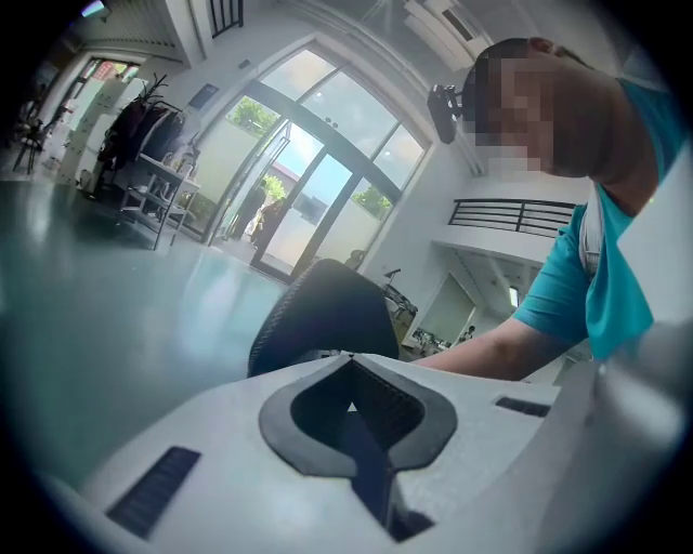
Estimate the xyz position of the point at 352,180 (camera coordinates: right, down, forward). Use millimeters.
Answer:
(80, -1716, 2691)

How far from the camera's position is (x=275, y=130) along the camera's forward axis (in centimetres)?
195.1

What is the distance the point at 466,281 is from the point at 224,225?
615.5 centimetres

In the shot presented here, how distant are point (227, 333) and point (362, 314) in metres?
1.041

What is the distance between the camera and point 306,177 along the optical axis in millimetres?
2425

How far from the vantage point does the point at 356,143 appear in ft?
8.370

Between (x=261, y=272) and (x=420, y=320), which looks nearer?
(x=261, y=272)

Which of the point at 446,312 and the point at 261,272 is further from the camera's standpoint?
the point at 446,312

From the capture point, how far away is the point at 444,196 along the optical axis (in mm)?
3210

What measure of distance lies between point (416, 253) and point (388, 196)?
52.60 inches

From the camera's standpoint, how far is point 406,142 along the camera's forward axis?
2881 millimetres

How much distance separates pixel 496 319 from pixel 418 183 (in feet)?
18.314

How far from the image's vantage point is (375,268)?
308.3cm

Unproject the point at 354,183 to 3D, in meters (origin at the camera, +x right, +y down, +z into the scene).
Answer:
(0.119, -1.668, 2.724)

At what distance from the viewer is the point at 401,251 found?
3.190 m

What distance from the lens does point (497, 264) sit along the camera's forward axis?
2.875 meters

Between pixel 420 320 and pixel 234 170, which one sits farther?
pixel 420 320

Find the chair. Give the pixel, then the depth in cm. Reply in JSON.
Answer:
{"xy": [318, 315], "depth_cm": 33.3}
